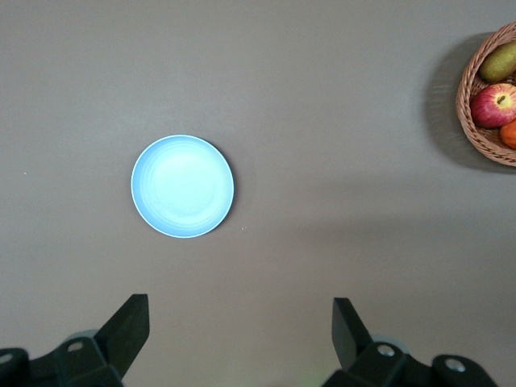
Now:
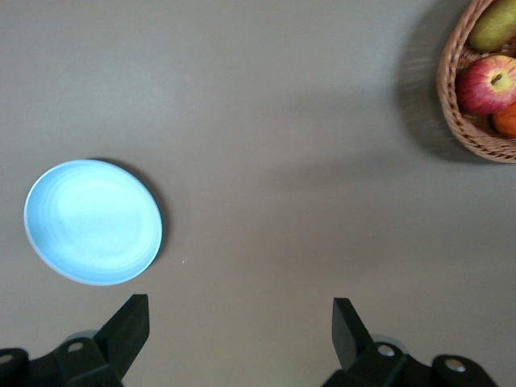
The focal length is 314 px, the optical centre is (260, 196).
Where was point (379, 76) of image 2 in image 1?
[411, 96]
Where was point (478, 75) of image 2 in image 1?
[487, 95]
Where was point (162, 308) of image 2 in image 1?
[218, 268]
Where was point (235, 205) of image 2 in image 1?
[290, 185]
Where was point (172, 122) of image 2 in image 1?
[252, 115]
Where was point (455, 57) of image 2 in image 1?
[470, 82]
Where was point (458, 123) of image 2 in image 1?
[472, 131]
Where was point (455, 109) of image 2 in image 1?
[469, 119]
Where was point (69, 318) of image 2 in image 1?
[142, 267]
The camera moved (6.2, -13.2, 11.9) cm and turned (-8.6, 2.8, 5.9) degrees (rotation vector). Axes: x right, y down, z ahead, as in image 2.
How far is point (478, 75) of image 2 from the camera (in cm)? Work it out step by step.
Same point in image 1: (487, 95)
Lens distortion: small
Without the rotation = (487, 95) rotated by (8.6, -2.8, -5.9) degrees = (464, 21)
Disparity in y = 21 - 75 = -54 px
Pixels from centre = 21 - 196 = -175 px
Depth = (focal length * move down - pixels from centre * move ahead) / disparity = (314 * (-13.2) - (-175) * 11.9) / (-54) = (-4144.8 - (-2082.5)) / (-54) = -2062.3 / (-54) = 38.2 cm
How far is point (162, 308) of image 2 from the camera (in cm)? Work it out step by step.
Same point in image 1: (218, 268)
Lens distortion: small
Without the rotation = (218, 268) rotated by (8.6, -2.8, -5.9) degrees = (209, 225)
Disparity in y = 225 - 308 = -83 px
Pixels from centre = 225 - 196 = 29 px
Depth = (focal length * move down - pixels from centre * move ahead) / disparity = (314 * (-13.2) - 29 * 11.9) / (-83) = (-4144.8 - 345.1) / (-83) = -4489.9 / (-83) = 54.1 cm
